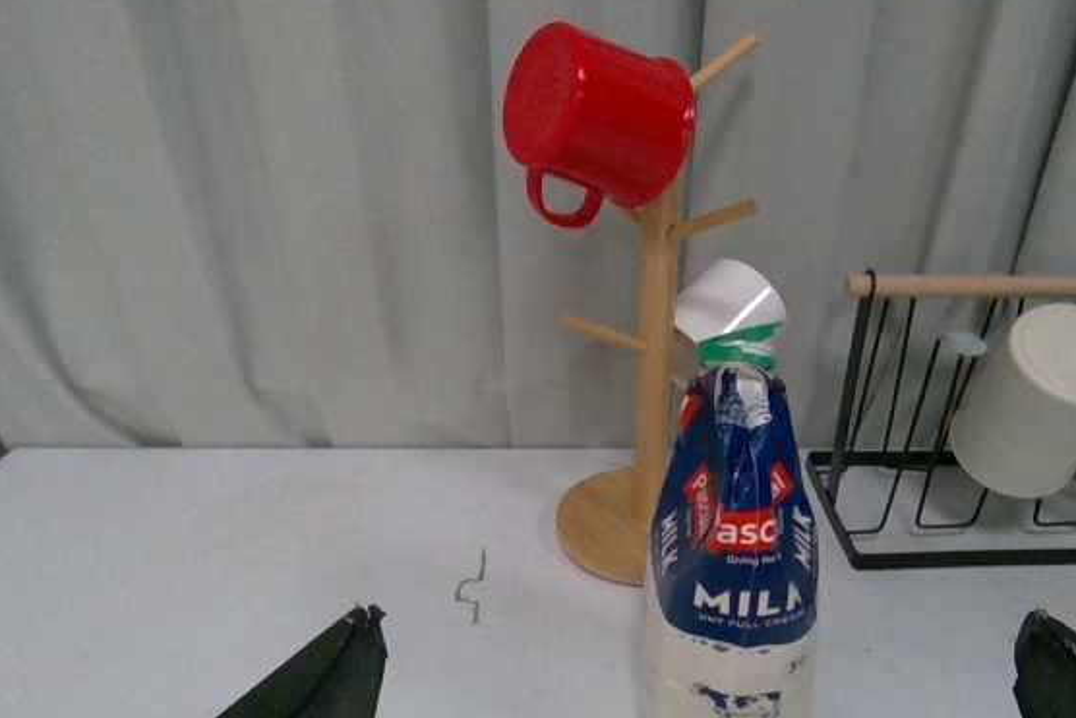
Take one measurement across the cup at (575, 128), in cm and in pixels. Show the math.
Actual size ≈ 8.9 cm
Opposite edges: (504, 104), (680, 164)
Apparent size = √((680 − 504)² + (164 − 104)²) = 186 px
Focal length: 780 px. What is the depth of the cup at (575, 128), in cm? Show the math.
Depth = focal length × actual size / apparent size = 780 × 8.9 / 186 = 37.3 cm
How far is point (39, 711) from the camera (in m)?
0.404
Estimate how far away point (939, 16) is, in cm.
45.0
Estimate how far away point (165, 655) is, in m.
0.440
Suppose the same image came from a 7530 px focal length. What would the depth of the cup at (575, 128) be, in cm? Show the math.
Depth = focal length × actual size / apparent size = 7530 × 8.9 / 186 = 360.3 cm
